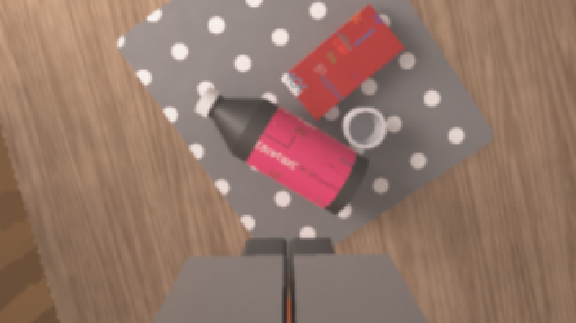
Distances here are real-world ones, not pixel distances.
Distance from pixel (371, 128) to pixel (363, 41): 95 millimeters
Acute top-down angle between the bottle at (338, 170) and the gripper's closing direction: 31 deg
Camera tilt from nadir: 9 deg
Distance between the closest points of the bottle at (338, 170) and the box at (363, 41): 8 millimeters
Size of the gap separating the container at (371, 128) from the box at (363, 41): 16 millimeters
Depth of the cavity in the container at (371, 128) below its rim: 33 millimeters
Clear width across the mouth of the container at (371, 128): 35 millimeters
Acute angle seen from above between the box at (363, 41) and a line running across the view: 40 deg
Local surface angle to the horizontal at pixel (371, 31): 0 deg
